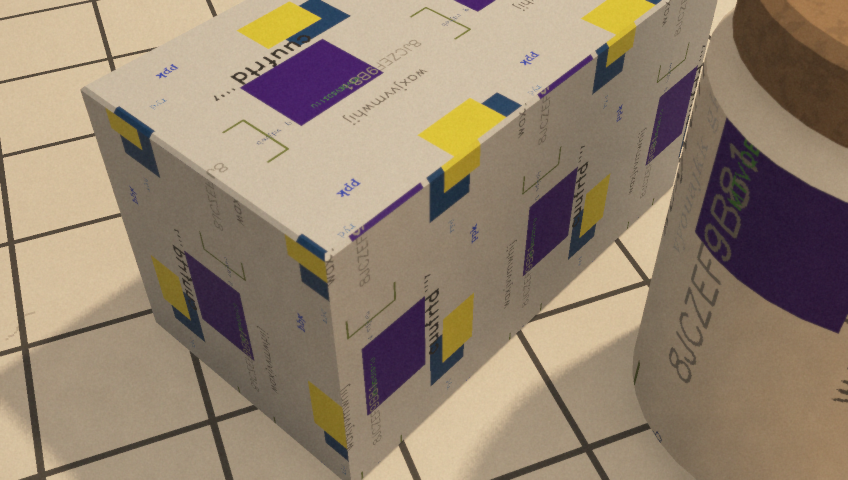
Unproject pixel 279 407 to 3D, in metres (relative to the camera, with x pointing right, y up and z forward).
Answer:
(-0.031, -0.036, 0.210)

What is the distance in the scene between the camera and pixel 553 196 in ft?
0.695

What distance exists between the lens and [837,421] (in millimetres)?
169

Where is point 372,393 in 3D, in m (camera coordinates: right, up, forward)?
(-0.010, -0.030, 0.192)

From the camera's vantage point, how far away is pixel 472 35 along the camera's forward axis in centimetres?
19.8

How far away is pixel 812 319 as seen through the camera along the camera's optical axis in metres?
0.156

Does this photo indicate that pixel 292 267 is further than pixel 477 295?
No

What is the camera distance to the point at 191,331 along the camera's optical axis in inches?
8.79

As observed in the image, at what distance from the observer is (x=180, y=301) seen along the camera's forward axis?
0.711 ft

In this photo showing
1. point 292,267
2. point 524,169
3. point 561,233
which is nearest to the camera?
point 292,267

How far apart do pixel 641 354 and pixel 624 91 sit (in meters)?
0.058

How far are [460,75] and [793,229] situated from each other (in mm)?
71

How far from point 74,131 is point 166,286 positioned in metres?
0.098

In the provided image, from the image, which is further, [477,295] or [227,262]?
[477,295]

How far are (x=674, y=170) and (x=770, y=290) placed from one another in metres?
0.112

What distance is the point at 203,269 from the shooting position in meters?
0.195

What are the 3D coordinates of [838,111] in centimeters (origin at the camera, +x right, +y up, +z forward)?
(5.8, 1.8, 13.5)

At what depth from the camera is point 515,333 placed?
0.771ft

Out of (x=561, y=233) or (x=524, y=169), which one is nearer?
(x=524, y=169)

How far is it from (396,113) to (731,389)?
0.080 m

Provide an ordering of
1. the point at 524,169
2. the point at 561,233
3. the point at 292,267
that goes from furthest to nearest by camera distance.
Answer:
the point at 561,233, the point at 524,169, the point at 292,267

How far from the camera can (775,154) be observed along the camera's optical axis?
0.145 meters

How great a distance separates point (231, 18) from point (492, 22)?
0.055 metres
